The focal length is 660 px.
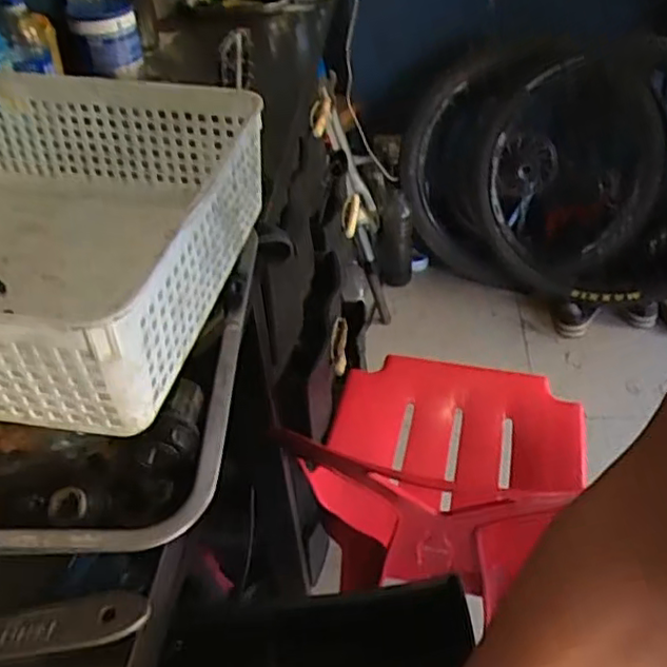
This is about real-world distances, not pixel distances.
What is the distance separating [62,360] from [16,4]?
758 mm

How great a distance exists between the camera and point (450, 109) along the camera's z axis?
172.6cm

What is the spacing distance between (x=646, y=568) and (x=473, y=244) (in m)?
1.613

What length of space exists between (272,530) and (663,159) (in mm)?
1371

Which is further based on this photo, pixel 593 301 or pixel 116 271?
pixel 593 301

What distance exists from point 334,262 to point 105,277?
2.337 ft

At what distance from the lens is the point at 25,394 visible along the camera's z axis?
1.041ft

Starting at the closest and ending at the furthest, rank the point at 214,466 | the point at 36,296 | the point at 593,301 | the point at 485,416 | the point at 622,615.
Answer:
the point at 622,615 < the point at 214,466 < the point at 36,296 < the point at 485,416 < the point at 593,301

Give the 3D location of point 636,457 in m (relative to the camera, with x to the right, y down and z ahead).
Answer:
(0.153, 0.062, 0.331)

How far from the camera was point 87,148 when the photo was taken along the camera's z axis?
0.491 m

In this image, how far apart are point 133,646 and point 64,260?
0.241 meters

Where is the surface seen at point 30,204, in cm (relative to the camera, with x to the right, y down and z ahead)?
(-23.0, -9.8, 50.5)

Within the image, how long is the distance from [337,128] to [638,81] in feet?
2.465

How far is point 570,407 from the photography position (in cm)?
101.2

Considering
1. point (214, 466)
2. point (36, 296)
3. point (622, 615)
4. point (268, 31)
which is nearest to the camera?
point (622, 615)

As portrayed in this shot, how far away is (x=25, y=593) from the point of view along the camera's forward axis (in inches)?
17.11

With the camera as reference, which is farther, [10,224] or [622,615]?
[10,224]

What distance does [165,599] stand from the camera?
39.2 cm

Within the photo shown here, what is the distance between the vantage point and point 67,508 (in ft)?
1.195

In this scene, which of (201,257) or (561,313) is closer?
(201,257)

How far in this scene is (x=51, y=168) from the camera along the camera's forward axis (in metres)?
0.509

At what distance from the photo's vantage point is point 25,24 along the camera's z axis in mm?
862

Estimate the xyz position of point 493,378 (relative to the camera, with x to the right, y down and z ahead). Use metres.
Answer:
(0.261, 0.074, 1.076)
